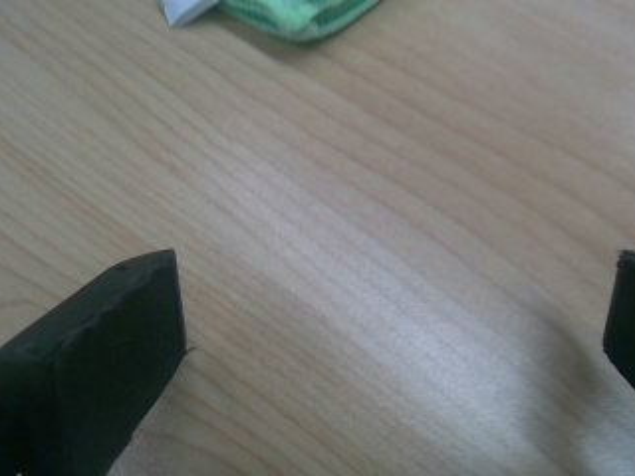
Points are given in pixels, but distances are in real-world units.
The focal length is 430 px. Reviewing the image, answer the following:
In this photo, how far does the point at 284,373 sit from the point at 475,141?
87 mm

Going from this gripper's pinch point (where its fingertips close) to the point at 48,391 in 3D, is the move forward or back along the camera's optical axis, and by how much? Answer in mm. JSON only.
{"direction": "back", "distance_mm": 55}

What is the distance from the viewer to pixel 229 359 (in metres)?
0.106

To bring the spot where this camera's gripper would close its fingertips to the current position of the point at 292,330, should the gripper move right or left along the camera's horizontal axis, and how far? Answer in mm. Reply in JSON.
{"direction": "left", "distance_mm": 25}

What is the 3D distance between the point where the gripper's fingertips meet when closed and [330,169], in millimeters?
35

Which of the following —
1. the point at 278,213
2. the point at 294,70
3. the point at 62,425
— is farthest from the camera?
the point at 294,70

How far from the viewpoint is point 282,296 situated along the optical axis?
0.367 ft

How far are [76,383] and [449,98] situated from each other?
0.126 m

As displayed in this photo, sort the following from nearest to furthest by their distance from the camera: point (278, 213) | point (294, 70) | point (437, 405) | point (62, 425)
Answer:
point (62, 425) < point (437, 405) < point (278, 213) < point (294, 70)

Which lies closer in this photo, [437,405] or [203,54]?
[437,405]

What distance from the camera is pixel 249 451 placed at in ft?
0.316

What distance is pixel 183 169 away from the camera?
13.3 cm

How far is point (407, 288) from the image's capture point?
0.361 ft

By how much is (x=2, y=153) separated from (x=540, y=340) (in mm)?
164

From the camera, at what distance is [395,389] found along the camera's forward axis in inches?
3.90

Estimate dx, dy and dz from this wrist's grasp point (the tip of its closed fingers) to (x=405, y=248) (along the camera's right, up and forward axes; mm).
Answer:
(5, 3, 4)

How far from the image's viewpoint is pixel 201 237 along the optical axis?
0.400 ft

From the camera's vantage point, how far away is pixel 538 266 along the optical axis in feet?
0.358

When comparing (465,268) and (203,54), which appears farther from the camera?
(203,54)

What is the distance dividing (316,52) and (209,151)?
5.3 cm

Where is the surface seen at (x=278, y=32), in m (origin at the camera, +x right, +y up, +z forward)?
(-0.013, 0.070, 0.147)

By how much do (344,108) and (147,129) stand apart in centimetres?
6.2

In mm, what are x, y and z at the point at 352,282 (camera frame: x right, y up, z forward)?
(9, -12, 112)

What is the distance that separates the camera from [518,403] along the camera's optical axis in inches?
3.75

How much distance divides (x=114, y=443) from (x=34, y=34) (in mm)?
161

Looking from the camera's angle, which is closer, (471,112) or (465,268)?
(465,268)

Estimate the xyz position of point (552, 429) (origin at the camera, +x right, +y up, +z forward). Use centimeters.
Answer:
(5.3, -4.3, 9.2)
